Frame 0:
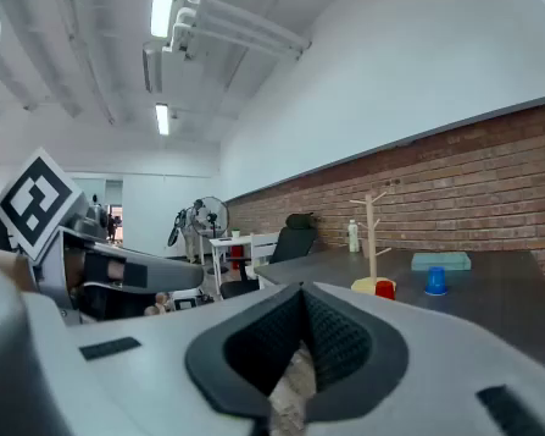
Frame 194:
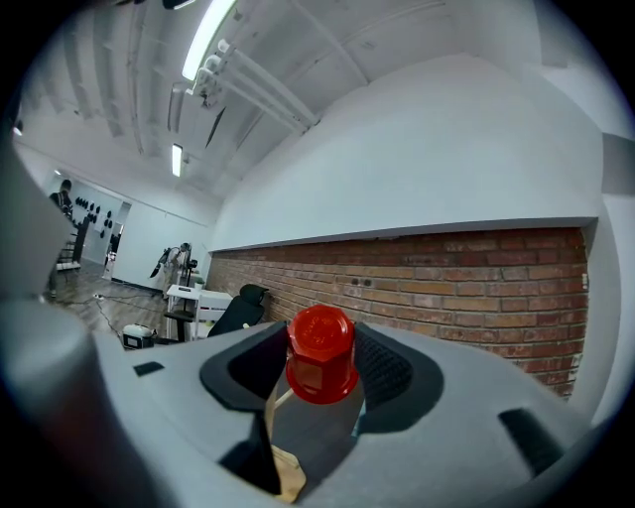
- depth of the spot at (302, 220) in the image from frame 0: 1.7 m.
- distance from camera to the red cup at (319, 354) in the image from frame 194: 0.1 m.
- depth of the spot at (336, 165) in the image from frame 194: 0.9 m.
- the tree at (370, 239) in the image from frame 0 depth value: 0.6 m.
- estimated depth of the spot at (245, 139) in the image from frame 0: 3.1 m.
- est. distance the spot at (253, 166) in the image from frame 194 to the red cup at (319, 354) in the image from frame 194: 3.4 m.
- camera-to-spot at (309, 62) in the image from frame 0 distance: 1.5 m.
